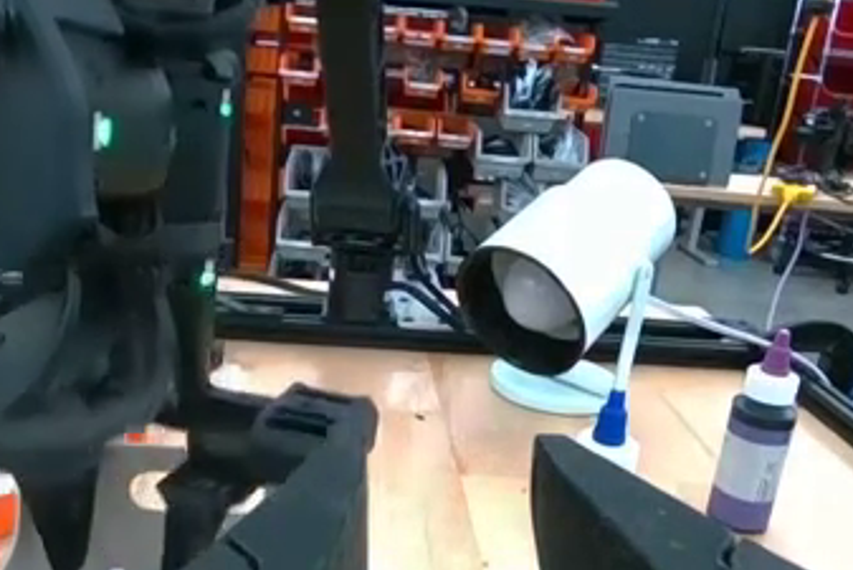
Compared with the fingertips, the purple bottle seen at (758, 437) sits off to the side by 194 mm to the right.
The forward distance from the fingertips along the tool axis to the purple bottle seen at (758, 437) is 291 mm.
